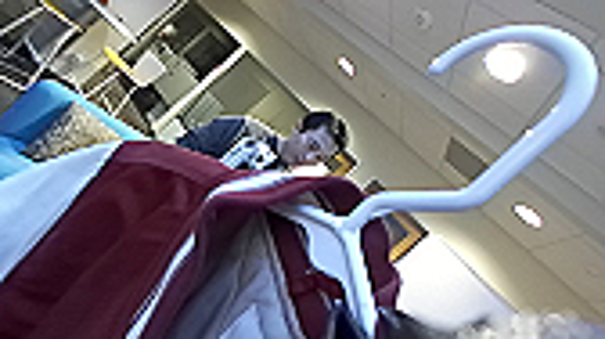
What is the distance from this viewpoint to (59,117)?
1.607 meters

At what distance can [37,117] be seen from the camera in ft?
5.116

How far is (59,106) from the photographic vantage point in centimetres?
159.6

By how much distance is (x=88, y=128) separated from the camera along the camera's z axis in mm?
1681
